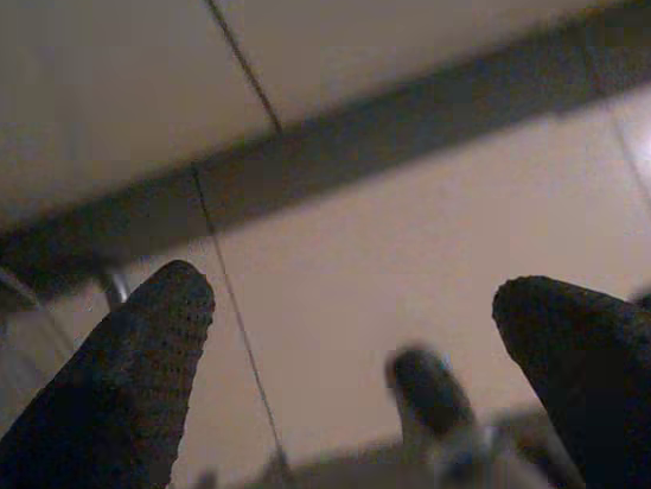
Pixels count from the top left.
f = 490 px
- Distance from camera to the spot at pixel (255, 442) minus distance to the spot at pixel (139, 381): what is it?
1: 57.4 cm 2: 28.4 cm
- 1
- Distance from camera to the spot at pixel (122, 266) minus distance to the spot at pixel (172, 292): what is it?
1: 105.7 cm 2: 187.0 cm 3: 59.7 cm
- 3
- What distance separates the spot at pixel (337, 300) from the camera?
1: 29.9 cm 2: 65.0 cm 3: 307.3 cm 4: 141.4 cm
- 2
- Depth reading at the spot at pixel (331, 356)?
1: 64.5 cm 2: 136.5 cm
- 1
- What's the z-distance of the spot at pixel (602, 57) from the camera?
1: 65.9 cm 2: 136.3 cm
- 1
